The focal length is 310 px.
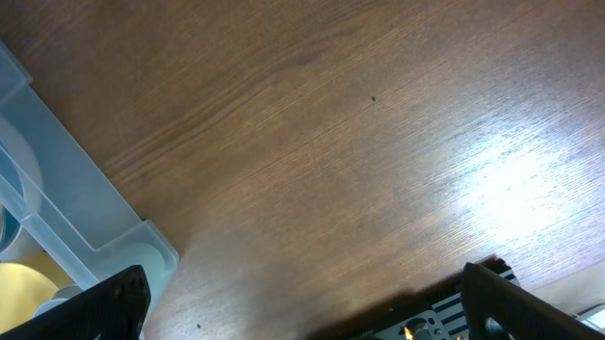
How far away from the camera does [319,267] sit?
39.7 cm

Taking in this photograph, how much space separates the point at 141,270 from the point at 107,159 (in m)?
0.336

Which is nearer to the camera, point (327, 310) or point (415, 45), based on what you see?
point (415, 45)

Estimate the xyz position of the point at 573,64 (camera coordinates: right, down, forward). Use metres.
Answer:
(0.280, -0.110, 0.324)

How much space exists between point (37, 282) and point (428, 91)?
19.26 inches

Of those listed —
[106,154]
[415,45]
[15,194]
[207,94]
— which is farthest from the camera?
[106,154]

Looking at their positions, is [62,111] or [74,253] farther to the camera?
[62,111]

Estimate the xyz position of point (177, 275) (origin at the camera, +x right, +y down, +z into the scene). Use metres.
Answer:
(-0.165, 0.140, 0.410)

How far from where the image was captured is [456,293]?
1.249 feet

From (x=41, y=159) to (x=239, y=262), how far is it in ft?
0.890

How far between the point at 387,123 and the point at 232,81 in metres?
0.178

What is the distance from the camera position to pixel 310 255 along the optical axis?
394 millimetres

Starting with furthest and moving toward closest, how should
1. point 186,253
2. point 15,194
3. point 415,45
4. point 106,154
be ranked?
point 186,253
point 106,154
point 415,45
point 15,194

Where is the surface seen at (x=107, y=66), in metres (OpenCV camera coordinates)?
(-0.219, -0.116, 0.344)

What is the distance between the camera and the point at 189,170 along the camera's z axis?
1.219 feet

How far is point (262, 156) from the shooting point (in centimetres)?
36.3

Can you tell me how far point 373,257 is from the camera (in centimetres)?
39.0

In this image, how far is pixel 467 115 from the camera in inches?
13.44

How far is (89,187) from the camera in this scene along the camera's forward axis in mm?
380

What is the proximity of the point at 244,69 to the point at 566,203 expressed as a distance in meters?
0.398

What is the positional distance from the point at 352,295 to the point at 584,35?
381mm

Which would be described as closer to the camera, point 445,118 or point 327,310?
point 445,118

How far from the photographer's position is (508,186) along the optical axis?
0.360 metres
